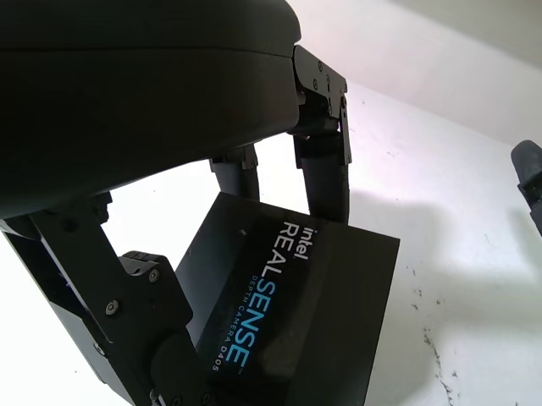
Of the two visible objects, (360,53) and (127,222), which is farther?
(360,53)

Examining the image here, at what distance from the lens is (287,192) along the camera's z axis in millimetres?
321

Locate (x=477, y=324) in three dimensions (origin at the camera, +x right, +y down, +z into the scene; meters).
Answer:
(0.191, 0.115, 0.305)

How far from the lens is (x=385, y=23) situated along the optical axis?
0.454 metres

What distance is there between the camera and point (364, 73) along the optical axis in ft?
1.674

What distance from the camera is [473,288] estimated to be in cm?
33.3

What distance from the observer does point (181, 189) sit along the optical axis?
0.293 metres

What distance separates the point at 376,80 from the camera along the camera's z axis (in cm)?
51.8

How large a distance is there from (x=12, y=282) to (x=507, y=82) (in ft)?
2.112

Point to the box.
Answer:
(296, 314)

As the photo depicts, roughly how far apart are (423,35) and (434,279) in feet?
1.126

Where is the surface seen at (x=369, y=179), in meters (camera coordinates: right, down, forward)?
(0.114, -0.024, 0.381)

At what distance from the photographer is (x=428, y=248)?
349mm

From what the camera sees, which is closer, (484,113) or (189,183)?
(189,183)

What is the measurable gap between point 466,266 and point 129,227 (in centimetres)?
33.3

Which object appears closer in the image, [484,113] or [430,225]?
[430,225]

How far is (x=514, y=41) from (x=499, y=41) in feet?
0.066

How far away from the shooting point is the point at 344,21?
18.05 inches
